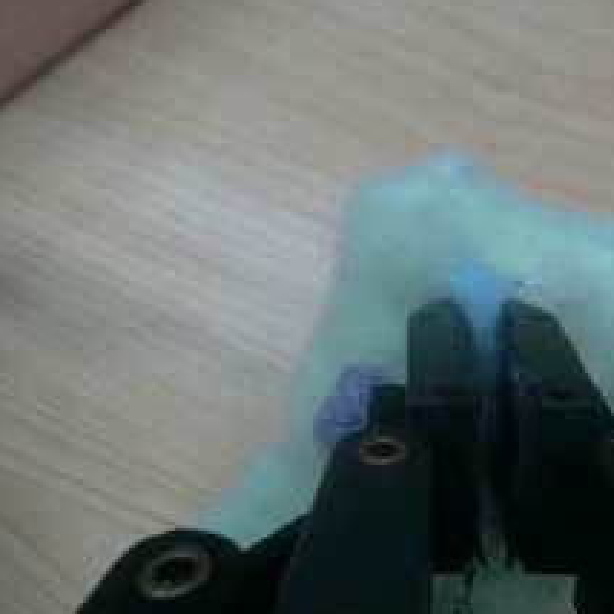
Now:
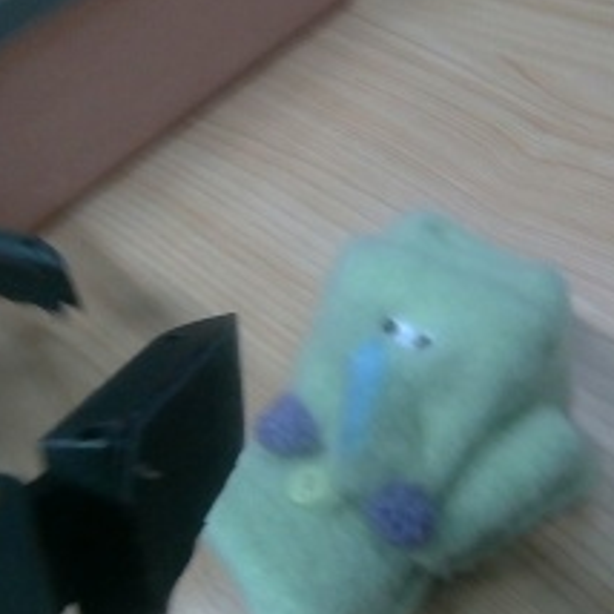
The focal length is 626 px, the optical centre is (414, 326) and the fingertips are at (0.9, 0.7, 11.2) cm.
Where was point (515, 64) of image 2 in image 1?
[446, 16]
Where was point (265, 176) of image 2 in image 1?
[162, 150]
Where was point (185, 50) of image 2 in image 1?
out of view
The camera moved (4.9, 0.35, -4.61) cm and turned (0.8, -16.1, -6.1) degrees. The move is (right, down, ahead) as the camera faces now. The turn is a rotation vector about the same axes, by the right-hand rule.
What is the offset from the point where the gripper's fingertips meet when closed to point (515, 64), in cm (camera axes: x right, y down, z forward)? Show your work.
Same point in image 1: (446, 16)
Lens distortion: small
With the camera's turn undone = (446, 16) rotated by (-0.8, 16.1, 6.1) degrees = (664, 23)
Disparity in x = 664 − 515 = 149 px
Pixels from centre = 664 − 414 = 250 px
Depth = (focal length × move right − pixels from centre × move ahead) ÷ disparity = (626 × 4.9 − 250 × (-4.61)) ÷ 149 = (3067.4 − (-1152.5)) ÷ 149 = 4219.9 ÷ 149 = 28.3 cm
Right of the camera = (x − centre x) × depth ÷ focal length = (515 − 414) × 28.3 ÷ 626 = 4.6 cm
Down from the camera = (y − centre y) × depth ÷ focal length = (64 − 326) × 28.3 ÷ 626 = -11.8 cm
Offset = (right, down, depth) − fingertips = (4.6, -11.8, 28.3) − (0.9, 0.7, 11.2) = (3.7, -12.5, 17.1) cm
If I closed now, would that point be between the fingertips? no
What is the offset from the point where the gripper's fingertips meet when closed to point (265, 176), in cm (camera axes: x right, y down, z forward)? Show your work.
Same point in image 1: (162, 150)
Lens distortion: small
With the camera's turn undone = (162, 150) rotated by (-0.8, 16.1, 6.1) degrees = (368, 155)
Disparity in x = 368 − 265 = 103 px
Pixels from centre = 368 − 414 = -46 px
Depth = (focal length × move right − pixels from centre × move ahead) ÷ disparity = (626 × 4.9 − (-46) × (-4.61)) ÷ 103 = (3067.4 − 212.06) ÷ 103 = 2855.34 ÷ 103 = 27.7 cm
Right of the camera = (x − centre x) × depth ÷ focal length = (265 − 414) × 27.7 ÷ 626 = -6.6 cm
Down from the camera = (y − centre y) × depth ÷ focal length = (176 − 326) × 27.7 ÷ 626 = -6.6 cm
Offset = (right, down, depth) − fingertips = (-6.6, -6.6, 27.7) − (0.9, 0.7, 11.2) = (-7.5, -7.3, 16.5) cm
If I closed now, would that point be between the fingertips? no
